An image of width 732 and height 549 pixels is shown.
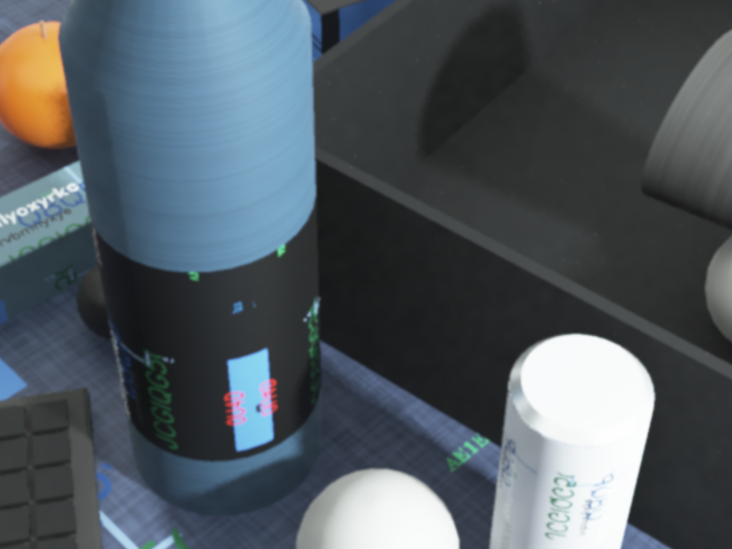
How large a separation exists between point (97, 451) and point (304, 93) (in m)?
0.24

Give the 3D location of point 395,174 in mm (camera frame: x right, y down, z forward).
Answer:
(16, -55, 779)

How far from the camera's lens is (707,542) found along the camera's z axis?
60.4 cm

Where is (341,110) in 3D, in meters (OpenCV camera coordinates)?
(-0.012, -0.081, 0.700)

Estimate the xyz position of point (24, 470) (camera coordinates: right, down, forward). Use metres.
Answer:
(-0.151, 0.087, 0.635)

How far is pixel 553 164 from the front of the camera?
79.8 cm

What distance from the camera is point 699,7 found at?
90.6cm

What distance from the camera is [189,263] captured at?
52.1 centimetres

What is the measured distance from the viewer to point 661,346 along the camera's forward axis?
1.803 feet

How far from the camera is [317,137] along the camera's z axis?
2.274 ft

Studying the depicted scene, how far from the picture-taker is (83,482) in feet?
2.07

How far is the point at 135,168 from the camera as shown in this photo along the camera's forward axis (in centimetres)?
49.2

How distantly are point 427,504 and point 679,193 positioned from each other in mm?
189

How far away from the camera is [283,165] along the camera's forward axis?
1.667ft
